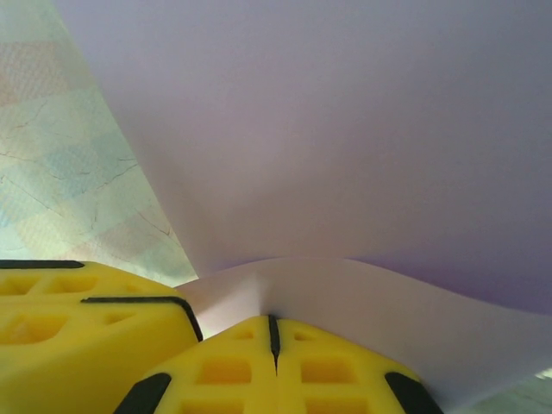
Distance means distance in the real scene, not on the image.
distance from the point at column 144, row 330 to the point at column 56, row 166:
9.8 centimetres
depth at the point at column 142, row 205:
10.6 centimetres
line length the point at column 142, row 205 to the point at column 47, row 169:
6.6 centimetres
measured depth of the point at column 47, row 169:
14.1 centimetres
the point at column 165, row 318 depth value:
7.2 centimetres
